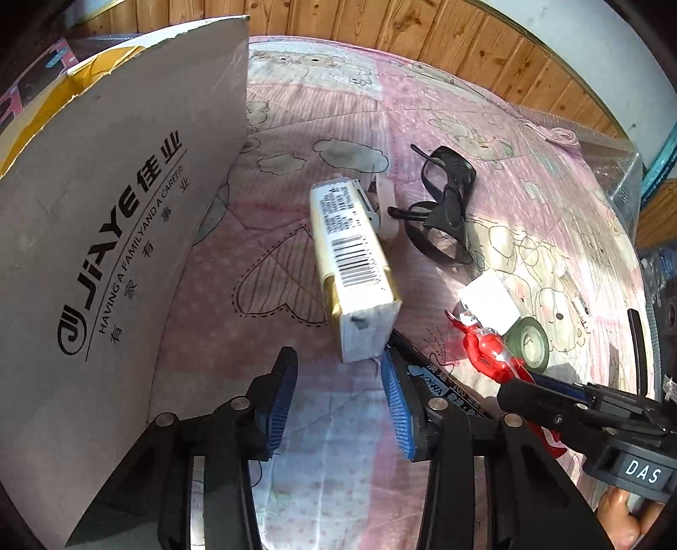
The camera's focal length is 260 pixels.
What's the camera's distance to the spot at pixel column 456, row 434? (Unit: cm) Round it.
~6 cm
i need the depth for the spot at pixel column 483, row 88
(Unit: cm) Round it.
~39 cm
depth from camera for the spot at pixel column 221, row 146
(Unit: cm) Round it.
~15 cm
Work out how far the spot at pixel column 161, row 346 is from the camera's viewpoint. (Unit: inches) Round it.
~5 in
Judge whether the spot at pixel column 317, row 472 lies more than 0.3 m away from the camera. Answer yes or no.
no
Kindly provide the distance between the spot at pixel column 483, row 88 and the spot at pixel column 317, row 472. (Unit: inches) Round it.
~28 in
